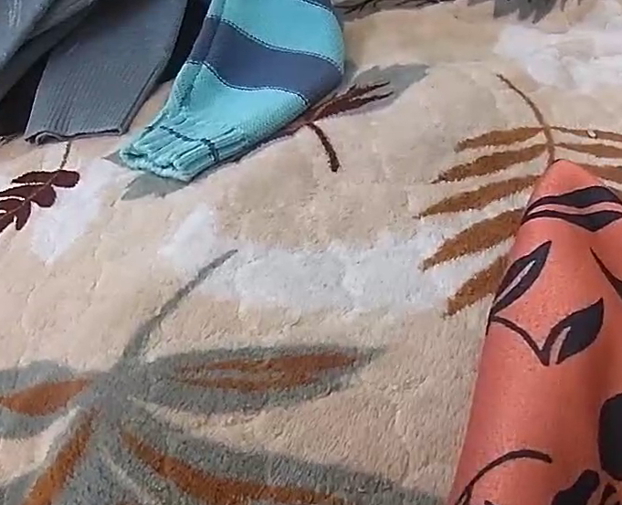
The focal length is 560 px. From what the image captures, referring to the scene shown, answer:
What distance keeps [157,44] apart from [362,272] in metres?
0.239

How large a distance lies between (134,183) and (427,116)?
0.142m

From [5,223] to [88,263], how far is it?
0.299 feet

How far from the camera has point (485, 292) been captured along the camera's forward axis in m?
0.171

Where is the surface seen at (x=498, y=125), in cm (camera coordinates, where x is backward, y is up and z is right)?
(-23.9, 5.9, 8.1)

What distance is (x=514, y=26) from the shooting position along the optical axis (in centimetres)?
31.2

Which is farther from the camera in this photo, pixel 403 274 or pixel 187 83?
pixel 187 83

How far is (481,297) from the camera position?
17.0 cm

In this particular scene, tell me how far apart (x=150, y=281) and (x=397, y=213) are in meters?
0.094

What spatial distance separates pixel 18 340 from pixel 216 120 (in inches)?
5.69

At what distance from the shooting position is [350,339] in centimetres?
16.6

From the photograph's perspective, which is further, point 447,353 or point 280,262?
point 280,262

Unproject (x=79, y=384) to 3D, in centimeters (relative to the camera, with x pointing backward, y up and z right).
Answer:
(-17.1, -4.0, -7.8)

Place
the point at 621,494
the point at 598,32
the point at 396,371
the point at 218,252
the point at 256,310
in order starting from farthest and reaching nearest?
1. the point at 598,32
2. the point at 218,252
3. the point at 256,310
4. the point at 396,371
5. the point at 621,494

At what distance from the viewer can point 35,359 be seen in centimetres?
18.9

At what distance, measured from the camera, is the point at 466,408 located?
0.142 m

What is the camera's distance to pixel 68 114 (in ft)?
1.087

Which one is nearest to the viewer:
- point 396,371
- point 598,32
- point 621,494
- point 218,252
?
point 621,494

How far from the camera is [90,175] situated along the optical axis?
0.942 feet

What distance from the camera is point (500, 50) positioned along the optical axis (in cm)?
29.3

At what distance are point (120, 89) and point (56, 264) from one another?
0.476 feet

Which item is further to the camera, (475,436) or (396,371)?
(396,371)

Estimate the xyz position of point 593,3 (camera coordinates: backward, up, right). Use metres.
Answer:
(-0.292, 0.164, 0.163)
